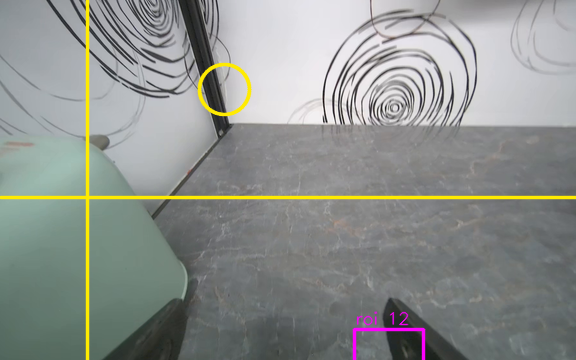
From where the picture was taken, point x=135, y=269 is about 15.8 centimetres away.
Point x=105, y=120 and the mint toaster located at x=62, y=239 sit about 26.8 centimetres from each other.
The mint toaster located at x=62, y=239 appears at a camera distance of 11.2 centimetres.
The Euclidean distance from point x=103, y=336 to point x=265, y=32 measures 53.8 centimetres.
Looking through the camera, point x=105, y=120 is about 30.9 centimetres away.
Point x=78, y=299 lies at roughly 11.9 centimetres from the camera.
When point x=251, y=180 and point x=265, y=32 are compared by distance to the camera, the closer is point x=251, y=180.
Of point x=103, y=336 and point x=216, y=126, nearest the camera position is point x=103, y=336.
